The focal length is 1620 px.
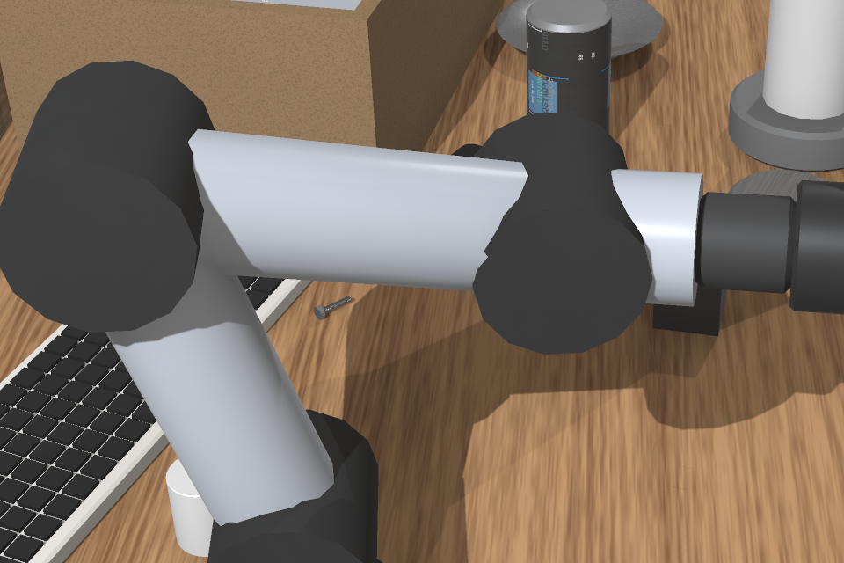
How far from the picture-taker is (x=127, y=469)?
989mm

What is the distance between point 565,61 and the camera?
1233 millimetres

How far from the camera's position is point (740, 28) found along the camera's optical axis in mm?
1475

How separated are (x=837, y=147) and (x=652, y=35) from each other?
0.24 meters

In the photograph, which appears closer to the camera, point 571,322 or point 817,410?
point 571,322

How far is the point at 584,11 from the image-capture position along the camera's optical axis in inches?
48.75

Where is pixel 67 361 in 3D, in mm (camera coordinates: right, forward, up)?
(-236, 1076, -54)

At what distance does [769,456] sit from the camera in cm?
99.2

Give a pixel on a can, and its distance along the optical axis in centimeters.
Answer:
(570,58), 123.2 centimeters

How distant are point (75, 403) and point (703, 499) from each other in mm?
402

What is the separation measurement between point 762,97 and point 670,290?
22.41 inches

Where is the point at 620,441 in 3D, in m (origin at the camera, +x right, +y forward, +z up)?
(0.124, 1.010, -0.100)

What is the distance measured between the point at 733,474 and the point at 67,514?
1.310ft

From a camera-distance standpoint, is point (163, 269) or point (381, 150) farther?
point (381, 150)

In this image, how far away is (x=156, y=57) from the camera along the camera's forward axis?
3.938ft

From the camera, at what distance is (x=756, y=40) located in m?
1.46

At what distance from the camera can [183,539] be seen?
3.085 ft

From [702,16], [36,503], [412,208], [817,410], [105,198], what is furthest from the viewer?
[702,16]
